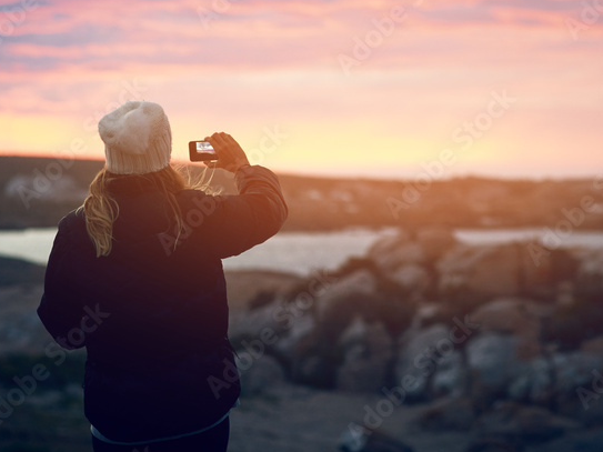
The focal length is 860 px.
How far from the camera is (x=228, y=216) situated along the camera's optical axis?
10.5ft

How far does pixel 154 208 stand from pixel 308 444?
1532cm

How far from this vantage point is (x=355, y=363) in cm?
2404

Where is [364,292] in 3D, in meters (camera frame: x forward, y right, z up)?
(26.22, 1.92, -2.02)

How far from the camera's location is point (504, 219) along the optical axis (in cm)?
7695

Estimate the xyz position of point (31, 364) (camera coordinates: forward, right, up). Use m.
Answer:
(21.92, -6.74, -3.46)

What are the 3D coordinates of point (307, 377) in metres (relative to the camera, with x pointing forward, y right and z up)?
(24.19, 0.16, -4.19)

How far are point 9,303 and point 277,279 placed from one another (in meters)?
10.2

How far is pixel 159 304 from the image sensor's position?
308cm

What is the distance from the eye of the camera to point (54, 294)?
3251 millimetres

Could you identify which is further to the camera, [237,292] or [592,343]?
[237,292]

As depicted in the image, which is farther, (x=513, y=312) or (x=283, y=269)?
(x=283, y=269)

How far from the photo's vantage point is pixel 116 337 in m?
3.10

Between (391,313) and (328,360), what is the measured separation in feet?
9.09

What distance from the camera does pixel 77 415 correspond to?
17730mm

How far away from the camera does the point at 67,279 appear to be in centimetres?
321

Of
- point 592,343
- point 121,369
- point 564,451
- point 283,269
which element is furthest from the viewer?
point 283,269

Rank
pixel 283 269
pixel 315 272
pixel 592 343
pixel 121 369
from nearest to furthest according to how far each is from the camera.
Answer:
pixel 121 369, pixel 592 343, pixel 315 272, pixel 283 269

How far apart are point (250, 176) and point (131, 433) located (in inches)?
41.7

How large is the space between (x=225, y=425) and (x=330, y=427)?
1718cm

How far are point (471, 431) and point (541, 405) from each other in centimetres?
189

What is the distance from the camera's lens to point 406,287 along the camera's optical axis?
28.8 m

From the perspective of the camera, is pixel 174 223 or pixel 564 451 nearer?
pixel 174 223
